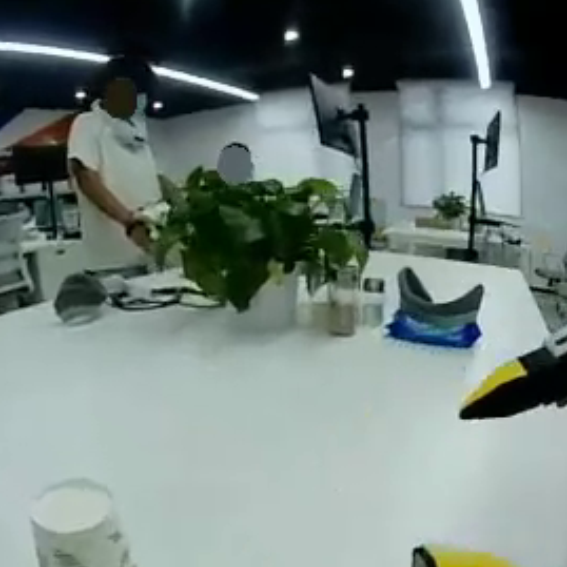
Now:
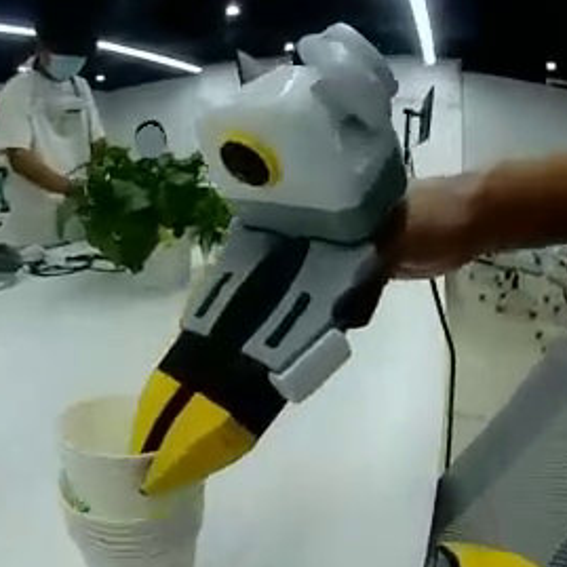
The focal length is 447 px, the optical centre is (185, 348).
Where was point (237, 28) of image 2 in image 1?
[295, 53]
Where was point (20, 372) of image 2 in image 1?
[130, 427]
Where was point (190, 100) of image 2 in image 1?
[250, 127]
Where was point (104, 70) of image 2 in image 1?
[161, 97]
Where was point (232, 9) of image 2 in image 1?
[291, 34]
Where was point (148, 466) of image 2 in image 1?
out of view
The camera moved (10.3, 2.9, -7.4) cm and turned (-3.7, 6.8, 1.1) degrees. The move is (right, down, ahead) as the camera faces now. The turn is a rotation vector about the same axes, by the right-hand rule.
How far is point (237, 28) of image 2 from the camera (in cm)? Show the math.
Match in image 1: (295, 53)
Lens distortion: too large to triangulate
Estimated depth ≈ 441.6 cm
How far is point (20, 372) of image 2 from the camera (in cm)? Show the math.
Match in image 1: (130, 427)
Lens distortion: too large to triangulate
Estimated depth ≈ 58.1 cm
